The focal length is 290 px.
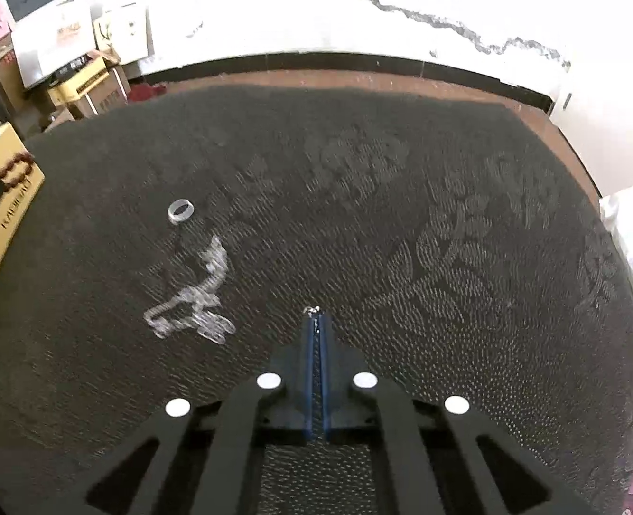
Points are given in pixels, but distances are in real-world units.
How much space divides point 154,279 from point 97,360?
0.238ft

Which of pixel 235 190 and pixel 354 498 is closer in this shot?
pixel 354 498

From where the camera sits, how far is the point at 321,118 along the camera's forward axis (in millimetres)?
265

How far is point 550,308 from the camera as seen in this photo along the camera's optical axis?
153 millimetres

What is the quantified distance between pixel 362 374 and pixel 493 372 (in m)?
0.112

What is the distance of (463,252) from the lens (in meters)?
0.181

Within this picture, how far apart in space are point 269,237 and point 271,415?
5.40 inches

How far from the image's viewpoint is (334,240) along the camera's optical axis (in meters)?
0.189

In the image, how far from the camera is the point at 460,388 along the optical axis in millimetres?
135

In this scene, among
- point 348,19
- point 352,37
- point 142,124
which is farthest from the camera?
point 352,37

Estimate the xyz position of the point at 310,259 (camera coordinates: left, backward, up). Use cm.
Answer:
(0.4, -18.2, -0.1)

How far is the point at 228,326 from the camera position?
0.160 m

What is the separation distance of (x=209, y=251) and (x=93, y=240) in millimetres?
123

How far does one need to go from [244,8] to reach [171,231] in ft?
4.693

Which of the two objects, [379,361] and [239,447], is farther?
[379,361]

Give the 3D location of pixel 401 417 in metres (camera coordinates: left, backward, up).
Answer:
(-0.021, -0.062, -0.039)

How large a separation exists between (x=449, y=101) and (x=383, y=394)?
1.130ft

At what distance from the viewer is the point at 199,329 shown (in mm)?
159

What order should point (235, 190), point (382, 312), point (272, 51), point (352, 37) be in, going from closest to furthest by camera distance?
point (382, 312) < point (235, 190) < point (352, 37) < point (272, 51)

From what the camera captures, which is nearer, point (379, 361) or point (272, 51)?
point (379, 361)

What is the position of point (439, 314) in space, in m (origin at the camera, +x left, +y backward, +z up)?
(-0.072, -0.159, -0.034)

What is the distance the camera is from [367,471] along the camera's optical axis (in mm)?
116

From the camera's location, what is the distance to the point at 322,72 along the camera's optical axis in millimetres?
1239
